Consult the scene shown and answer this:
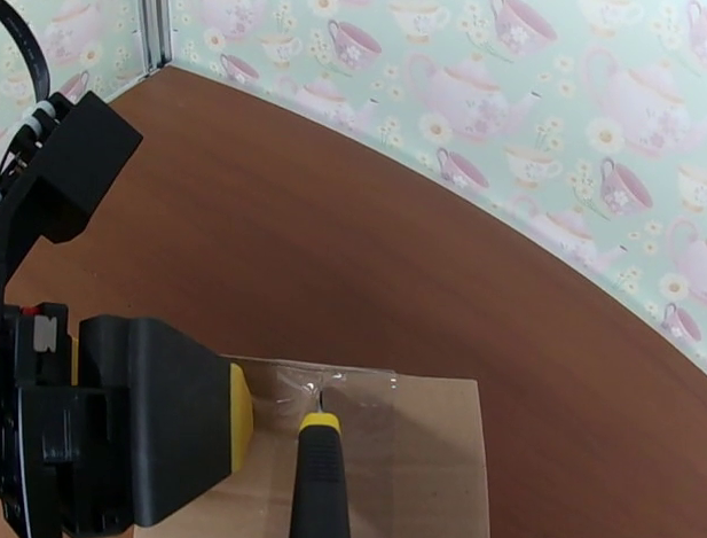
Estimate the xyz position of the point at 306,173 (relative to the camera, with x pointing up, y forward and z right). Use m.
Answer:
(0.098, 0.489, -0.047)

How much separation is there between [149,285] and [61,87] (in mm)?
364

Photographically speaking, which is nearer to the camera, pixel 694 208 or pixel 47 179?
pixel 47 179

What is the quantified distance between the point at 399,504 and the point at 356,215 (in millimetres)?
332

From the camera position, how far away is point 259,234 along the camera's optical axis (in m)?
0.433

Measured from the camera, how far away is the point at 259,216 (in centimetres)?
44.6

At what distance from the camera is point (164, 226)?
1.390 ft

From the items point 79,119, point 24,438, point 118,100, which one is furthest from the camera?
point 118,100

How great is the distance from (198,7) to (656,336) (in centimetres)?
69.2

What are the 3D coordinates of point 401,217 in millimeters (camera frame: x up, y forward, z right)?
(51, 474, 47)

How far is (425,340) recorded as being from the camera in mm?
395

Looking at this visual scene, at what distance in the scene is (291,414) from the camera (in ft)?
0.581

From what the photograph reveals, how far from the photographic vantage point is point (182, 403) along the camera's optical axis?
0.131 meters

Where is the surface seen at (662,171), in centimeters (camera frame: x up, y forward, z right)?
(10.6, 38.8, 30.3)

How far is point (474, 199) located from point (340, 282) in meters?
0.221

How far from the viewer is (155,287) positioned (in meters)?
0.383

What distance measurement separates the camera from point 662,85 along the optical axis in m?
0.337

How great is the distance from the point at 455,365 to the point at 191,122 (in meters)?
0.392

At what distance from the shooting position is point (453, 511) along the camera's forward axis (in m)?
0.163

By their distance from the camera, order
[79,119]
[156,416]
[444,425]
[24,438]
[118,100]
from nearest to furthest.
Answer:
[24,438], [156,416], [79,119], [444,425], [118,100]

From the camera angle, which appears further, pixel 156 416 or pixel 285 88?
pixel 285 88

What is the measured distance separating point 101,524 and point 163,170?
0.421 meters
